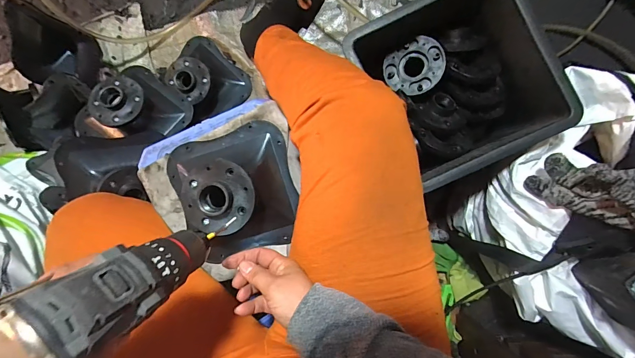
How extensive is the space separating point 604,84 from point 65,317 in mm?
665

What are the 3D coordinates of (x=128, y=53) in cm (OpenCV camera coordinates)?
(-44.6, -29.6, 76.1)

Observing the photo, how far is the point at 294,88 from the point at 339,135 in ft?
0.41

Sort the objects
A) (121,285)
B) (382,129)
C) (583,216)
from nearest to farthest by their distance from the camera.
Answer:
1. (121,285)
2. (382,129)
3. (583,216)

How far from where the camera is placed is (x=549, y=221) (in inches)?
19.37

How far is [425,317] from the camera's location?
0.36 meters

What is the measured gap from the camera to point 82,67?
0.72 m

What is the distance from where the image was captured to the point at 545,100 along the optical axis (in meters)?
0.48

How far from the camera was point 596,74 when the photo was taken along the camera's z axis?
0.47 meters

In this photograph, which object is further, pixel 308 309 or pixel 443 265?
pixel 443 265

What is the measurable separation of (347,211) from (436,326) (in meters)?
0.17

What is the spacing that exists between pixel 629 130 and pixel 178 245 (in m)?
0.61

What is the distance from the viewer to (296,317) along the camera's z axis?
31.5 centimetres

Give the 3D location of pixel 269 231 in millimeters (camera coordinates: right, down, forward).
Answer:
(-72, 80, 489)

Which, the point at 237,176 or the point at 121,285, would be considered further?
the point at 237,176

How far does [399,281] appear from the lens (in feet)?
1.14

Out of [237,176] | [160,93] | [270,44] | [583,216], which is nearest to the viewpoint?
[237,176]

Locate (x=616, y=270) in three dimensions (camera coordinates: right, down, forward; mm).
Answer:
(410, 126, 442)

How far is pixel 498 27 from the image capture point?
52.2 centimetres

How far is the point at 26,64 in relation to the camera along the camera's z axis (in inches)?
28.80

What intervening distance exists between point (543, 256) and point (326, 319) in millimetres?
399

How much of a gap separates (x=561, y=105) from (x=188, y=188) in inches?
20.92

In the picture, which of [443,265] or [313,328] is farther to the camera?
[443,265]
